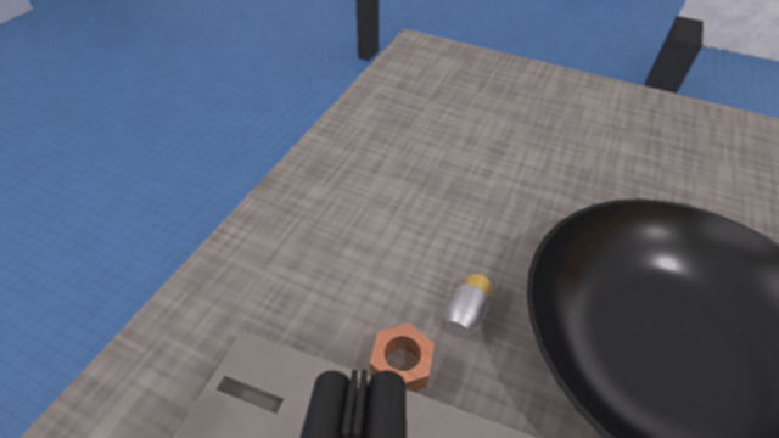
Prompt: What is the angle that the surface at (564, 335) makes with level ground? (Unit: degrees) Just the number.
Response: 33

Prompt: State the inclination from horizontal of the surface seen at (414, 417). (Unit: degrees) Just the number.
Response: 0

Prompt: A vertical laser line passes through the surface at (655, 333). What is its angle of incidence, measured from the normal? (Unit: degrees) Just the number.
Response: 0

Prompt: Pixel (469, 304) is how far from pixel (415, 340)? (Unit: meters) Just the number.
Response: 0.037

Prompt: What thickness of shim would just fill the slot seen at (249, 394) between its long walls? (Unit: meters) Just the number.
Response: 0.008

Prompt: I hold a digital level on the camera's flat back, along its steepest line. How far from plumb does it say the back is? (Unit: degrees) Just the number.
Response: 48

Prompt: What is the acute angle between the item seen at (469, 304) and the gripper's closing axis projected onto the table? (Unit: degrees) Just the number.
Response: 63

